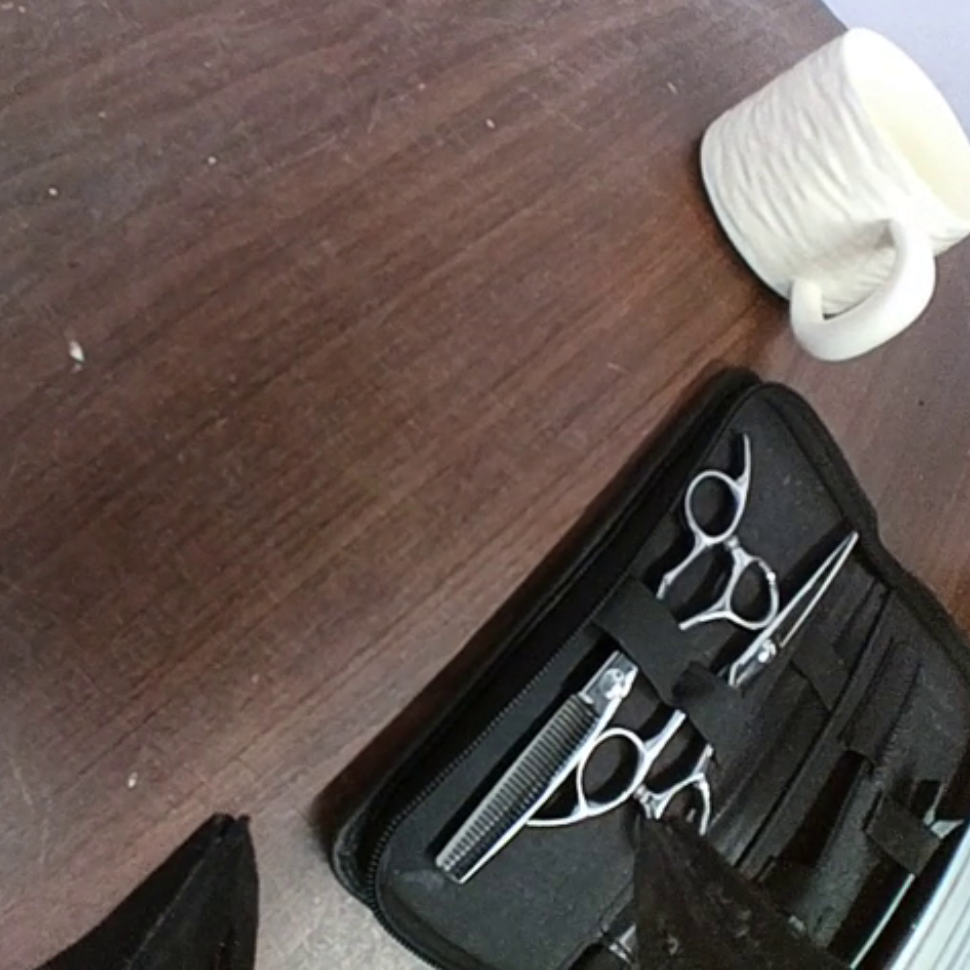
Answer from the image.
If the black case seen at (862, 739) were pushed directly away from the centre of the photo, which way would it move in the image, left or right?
Right
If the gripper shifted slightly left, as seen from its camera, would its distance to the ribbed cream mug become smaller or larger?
Larger
